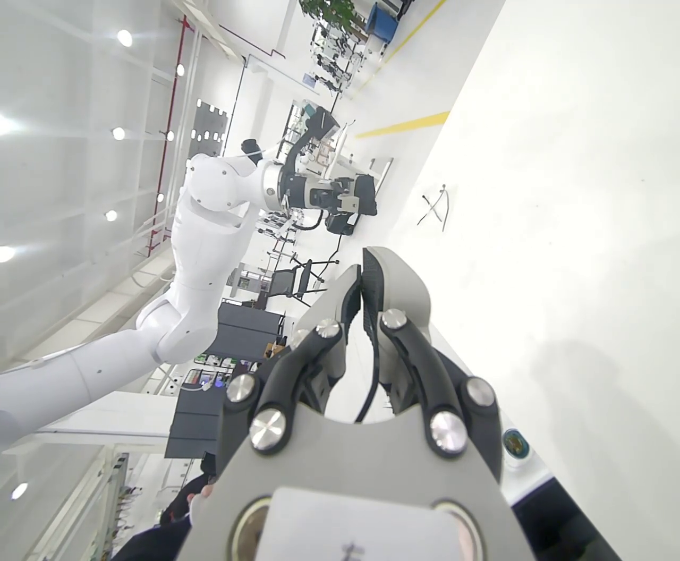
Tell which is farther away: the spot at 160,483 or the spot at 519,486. The spot at 160,483.
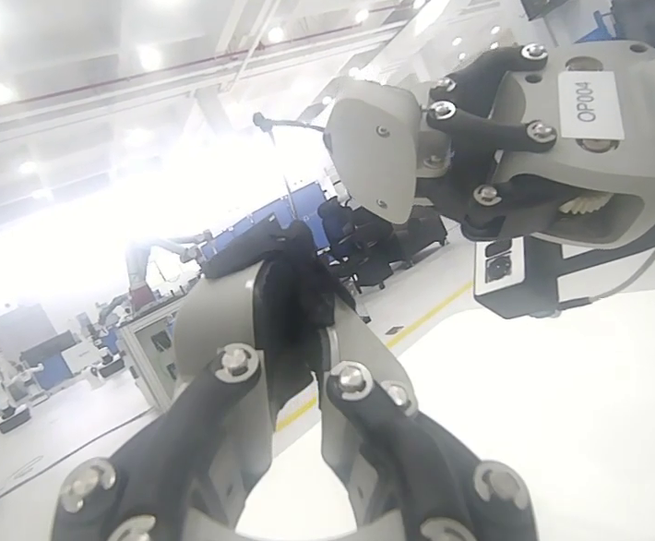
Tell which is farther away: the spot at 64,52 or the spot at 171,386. The spot at 64,52.
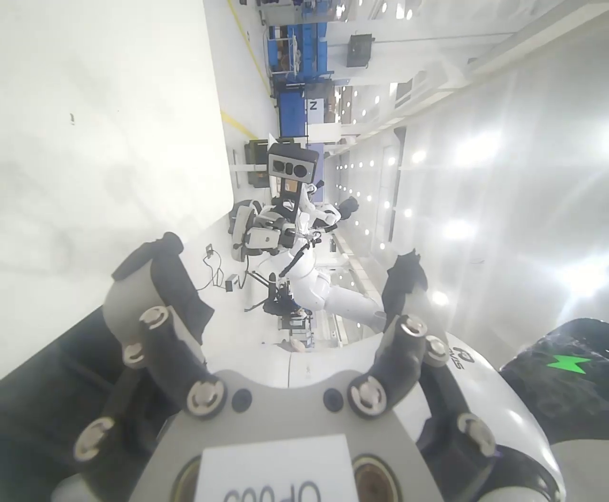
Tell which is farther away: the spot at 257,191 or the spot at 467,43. The spot at 467,43.
